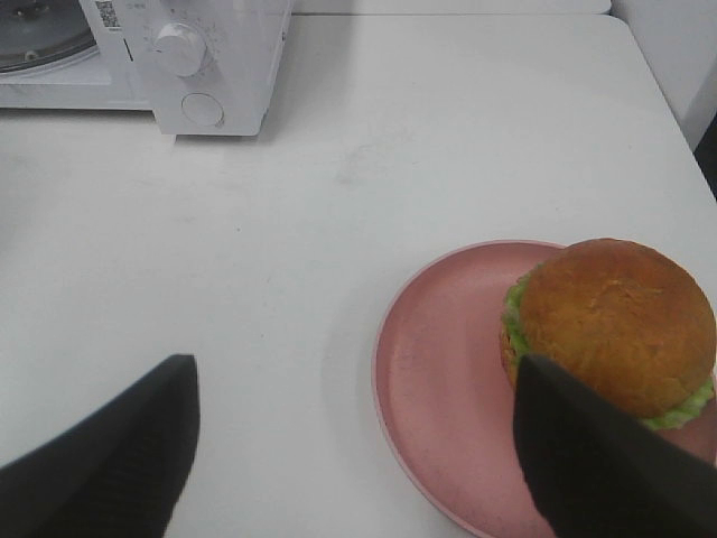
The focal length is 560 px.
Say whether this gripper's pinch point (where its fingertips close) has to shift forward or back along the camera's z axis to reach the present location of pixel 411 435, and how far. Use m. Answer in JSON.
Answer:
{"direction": "forward", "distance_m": 0.221}

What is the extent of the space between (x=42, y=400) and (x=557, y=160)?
45.0 centimetres

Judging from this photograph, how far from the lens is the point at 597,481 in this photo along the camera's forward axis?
88 millimetres

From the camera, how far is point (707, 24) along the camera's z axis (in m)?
0.495

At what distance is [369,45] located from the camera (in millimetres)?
639

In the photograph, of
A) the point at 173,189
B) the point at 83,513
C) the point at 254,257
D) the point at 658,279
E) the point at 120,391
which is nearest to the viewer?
the point at 83,513

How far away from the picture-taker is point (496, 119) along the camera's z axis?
1.804 ft

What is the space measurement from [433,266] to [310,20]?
0.416 metres

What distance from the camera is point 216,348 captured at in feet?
1.295

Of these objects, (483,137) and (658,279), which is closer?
(658,279)

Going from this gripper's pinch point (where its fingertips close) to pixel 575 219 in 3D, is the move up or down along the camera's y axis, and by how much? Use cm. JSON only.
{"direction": "up", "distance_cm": 5.4}

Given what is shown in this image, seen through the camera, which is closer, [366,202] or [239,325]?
[239,325]

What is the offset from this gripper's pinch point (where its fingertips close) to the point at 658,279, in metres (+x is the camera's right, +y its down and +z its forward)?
(0.158, -0.014, 0.178)

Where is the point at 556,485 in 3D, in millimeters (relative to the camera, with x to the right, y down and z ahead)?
(36, 43, 102)

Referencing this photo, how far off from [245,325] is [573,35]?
0.504 m

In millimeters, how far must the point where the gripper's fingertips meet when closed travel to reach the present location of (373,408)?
253

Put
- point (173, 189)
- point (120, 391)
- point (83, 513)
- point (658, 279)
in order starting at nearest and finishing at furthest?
point (83, 513)
point (658, 279)
point (120, 391)
point (173, 189)

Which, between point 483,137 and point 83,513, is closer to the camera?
point 83,513

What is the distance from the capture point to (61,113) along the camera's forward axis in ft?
1.865

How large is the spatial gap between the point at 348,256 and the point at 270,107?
0.212m

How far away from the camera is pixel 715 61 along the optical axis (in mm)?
486

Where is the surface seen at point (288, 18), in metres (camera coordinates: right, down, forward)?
(-0.080, -0.260, 0.641)

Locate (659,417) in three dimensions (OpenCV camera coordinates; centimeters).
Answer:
(16.1, 9.1, 30.2)

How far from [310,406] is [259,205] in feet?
0.622

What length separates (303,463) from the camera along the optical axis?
34.2 cm

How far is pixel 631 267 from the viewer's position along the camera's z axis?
30.6 cm

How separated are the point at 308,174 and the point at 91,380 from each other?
241 mm
